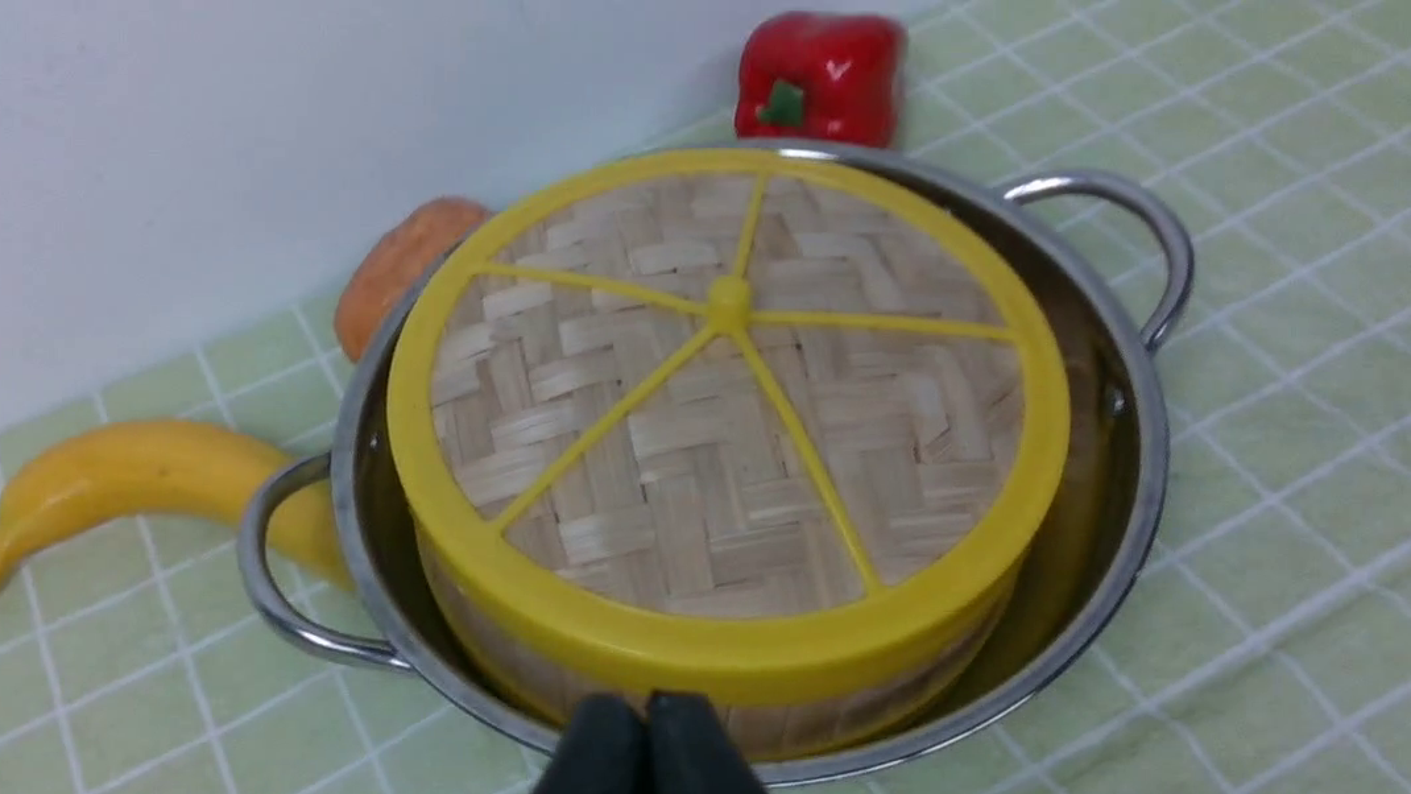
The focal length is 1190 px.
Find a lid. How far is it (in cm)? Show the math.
Position in the image: (727, 406)
Edge pixels: (390, 389), (1062, 458)
Apparent size = sqrt((1062 - 390)^2 + (458 - 389)^2) = 676 px
Real size ≈ 19.9 cm
Distance from the camera = focal length * real size / apparent size = 1190 * 19.9 / 676 = 35.0 cm
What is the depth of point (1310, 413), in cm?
45.8
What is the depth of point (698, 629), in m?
0.31
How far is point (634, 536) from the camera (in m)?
0.32
